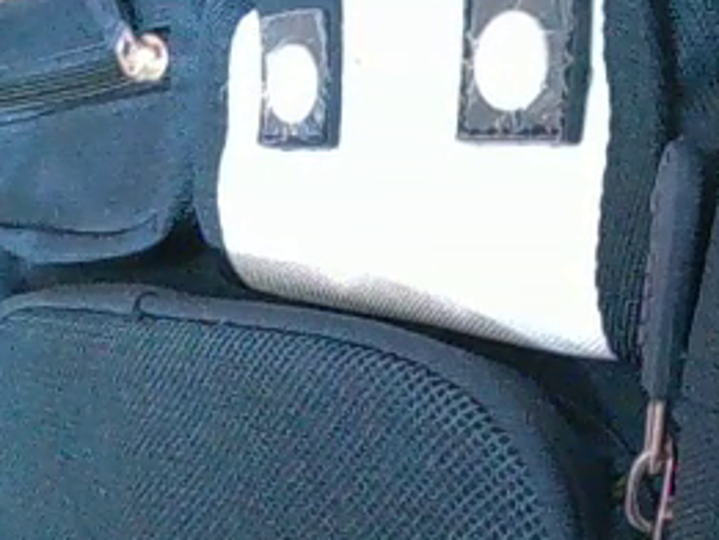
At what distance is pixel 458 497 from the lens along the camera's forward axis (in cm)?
16.7

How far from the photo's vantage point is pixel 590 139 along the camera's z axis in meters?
0.156

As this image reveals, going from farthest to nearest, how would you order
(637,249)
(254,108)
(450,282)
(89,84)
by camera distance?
1. (89,84)
2. (254,108)
3. (450,282)
4. (637,249)

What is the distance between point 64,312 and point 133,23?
6.8cm

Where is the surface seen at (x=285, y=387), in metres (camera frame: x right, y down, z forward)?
(-0.013, 0.022, 0.197)

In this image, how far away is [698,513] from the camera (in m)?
0.136

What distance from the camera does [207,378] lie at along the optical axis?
21.3 cm

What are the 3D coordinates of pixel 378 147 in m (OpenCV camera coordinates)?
(0.004, -0.021, 0.190)

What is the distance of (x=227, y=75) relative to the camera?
223 millimetres

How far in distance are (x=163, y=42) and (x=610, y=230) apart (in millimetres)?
129

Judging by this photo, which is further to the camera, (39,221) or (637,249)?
(39,221)

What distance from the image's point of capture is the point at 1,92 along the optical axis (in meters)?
0.295

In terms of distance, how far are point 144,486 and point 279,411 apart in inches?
1.91

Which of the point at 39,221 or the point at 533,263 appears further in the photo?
the point at 39,221

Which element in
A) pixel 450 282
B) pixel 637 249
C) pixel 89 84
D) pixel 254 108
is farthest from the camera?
pixel 89 84

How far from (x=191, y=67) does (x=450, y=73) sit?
7.8 cm

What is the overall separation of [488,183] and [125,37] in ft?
0.380

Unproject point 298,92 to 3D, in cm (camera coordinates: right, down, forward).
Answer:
(-1.1, -3.3, 20.4)

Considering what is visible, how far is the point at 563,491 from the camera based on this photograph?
6.17 inches

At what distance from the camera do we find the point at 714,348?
13.5 centimetres

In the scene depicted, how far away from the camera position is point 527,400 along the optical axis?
6.49 inches

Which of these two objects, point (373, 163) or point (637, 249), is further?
point (373, 163)

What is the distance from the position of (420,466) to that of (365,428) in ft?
0.044
